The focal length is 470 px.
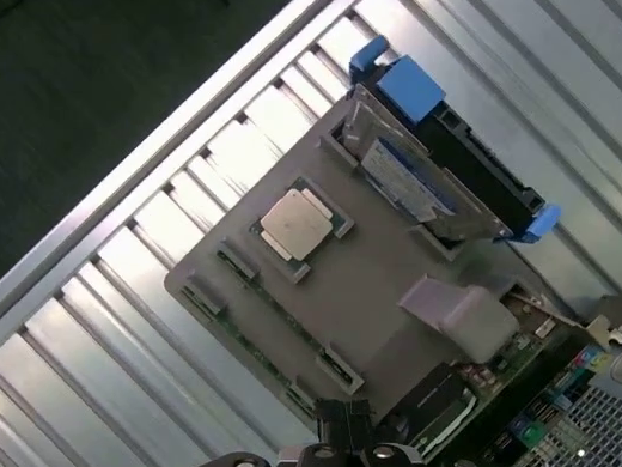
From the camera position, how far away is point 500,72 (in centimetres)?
37.5

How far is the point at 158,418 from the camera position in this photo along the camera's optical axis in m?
0.37

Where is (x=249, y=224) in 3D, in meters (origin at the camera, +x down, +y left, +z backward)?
(-0.007, 0.046, -0.352)

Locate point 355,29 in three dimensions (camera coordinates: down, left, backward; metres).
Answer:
(-0.162, -0.036, -0.375)

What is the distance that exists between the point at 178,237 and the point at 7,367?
168mm

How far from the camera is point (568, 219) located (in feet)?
1.22

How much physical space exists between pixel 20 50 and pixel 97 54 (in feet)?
0.67

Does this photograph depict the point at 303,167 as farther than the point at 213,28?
No

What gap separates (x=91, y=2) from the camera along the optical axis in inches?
48.90

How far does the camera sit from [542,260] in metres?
0.37

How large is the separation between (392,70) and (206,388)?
0.28 meters

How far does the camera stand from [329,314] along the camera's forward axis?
0.36 meters

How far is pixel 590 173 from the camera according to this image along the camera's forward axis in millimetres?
372

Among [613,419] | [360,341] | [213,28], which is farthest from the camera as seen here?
[213,28]

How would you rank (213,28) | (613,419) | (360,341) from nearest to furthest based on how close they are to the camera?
(613,419) → (360,341) → (213,28)

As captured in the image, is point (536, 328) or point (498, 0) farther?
point (498, 0)

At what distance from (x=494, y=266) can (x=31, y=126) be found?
1265 mm

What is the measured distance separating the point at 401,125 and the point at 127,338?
275 millimetres

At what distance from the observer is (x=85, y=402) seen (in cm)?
36.8

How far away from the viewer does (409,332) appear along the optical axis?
35.9 cm

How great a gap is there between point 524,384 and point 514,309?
0.08 m

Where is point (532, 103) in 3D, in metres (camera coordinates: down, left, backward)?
(-0.104, -0.179, -0.374)

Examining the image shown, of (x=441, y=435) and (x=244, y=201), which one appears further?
(x=244, y=201)
